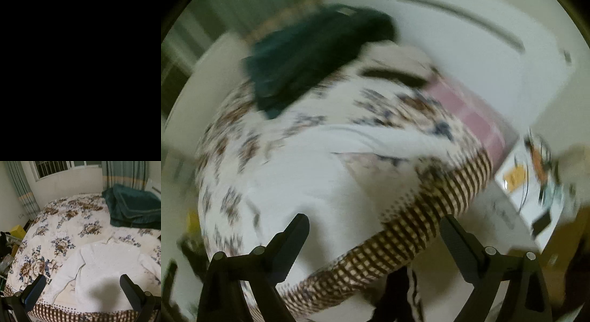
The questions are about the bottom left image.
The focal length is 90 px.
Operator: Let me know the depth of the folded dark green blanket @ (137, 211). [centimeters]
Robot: I'd say 61.3 centimeters.
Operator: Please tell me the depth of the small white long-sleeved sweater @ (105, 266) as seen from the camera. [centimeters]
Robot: Its depth is about 57.2 centimeters.
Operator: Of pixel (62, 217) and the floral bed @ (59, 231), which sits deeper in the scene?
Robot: Pixel (62, 217), it's more distant.
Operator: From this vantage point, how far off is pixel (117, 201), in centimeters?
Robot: About 69.8 centimeters.
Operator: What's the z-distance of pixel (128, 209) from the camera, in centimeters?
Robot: That's 62.5 centimeters.
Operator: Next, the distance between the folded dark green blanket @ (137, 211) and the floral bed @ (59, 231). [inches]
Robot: Roughly 29.9 inches in a straight line.
